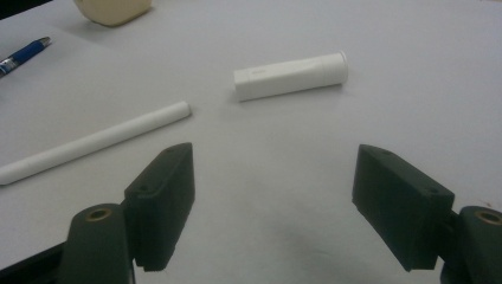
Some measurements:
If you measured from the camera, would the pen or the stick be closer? the stick
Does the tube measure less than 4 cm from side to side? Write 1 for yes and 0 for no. 1
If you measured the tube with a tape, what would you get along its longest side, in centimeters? about 8.8 cm
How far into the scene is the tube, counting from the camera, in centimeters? about 20.2 cm
